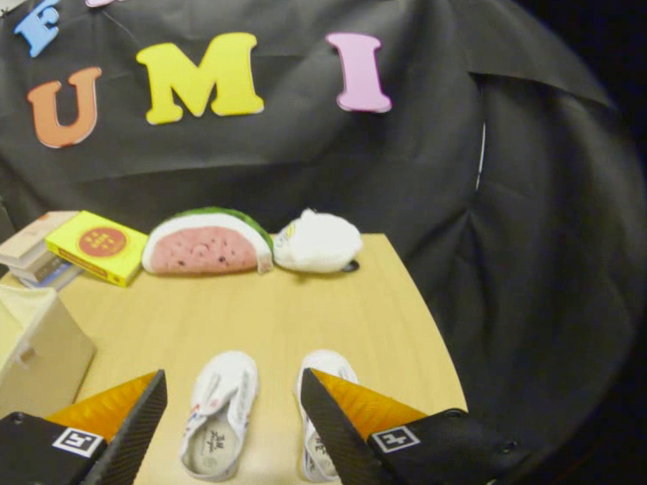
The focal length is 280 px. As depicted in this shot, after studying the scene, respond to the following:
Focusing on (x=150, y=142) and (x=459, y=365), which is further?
(x=459, y=365)

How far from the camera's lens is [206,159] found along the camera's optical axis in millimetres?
743

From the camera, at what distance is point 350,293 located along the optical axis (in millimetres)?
577

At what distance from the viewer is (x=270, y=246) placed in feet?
2.032

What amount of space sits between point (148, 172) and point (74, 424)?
866 mm

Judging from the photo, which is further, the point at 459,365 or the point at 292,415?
the point at 459,365

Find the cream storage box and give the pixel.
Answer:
(10, 350)

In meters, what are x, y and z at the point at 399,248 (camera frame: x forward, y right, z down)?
(1.027, 0.289, 0.022)

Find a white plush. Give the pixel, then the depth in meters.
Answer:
(317, 242), 0.584 meters

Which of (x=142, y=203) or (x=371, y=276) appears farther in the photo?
(x=142, y=203)

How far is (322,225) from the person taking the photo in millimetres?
598

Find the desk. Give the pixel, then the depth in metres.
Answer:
[196,314], 0.474 metres

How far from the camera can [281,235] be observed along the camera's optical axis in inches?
25.06

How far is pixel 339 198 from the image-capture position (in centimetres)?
89.5

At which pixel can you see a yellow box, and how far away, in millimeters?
(100, 246), 517 millimeters

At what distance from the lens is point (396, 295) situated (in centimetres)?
57.8

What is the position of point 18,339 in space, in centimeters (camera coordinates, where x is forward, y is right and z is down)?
(16.4, -36.1, 14.5)

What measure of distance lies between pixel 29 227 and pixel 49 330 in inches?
24.87

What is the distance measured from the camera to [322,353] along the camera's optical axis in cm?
38.8

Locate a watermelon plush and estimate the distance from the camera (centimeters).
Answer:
(206, 244), 55.0 centimeters

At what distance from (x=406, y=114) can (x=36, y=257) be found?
1164 millimetres

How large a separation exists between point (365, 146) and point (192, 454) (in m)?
0.915
